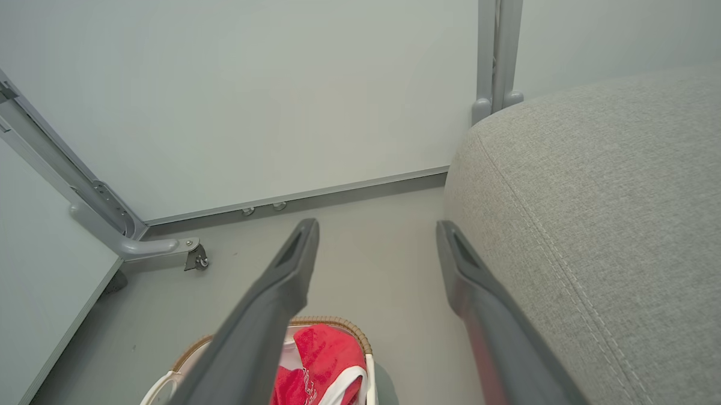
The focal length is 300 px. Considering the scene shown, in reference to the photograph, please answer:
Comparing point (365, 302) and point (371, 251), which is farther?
point (371, 251)

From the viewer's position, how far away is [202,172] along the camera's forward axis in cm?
74.0

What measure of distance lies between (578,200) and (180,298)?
0.81m

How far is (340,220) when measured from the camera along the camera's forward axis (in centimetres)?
78.3

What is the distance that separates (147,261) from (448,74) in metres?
0.93

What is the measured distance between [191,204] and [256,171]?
8.96 inches

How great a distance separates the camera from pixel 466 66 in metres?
0.58

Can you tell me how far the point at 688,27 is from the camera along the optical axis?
52.2cm

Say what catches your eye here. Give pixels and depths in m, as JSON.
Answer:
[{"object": "clothing", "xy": [318, 378], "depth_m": 0.351}, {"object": "seat", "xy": [613, 204], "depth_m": 0.216}]

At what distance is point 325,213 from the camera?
82.0 centimetres

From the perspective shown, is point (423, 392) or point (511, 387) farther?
point (423, 392)

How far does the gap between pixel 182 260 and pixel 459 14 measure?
0.88m

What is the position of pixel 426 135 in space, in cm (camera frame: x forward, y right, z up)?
(68.1, 15.2, 15.4)

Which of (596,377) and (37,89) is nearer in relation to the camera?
(596,377)

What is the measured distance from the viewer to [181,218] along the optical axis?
2.777 ft

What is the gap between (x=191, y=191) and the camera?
2.560 ft

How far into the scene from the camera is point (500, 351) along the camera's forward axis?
6.2 centimetres

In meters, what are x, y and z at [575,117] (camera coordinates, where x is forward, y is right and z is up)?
(0.301, 0.225, 0.090)
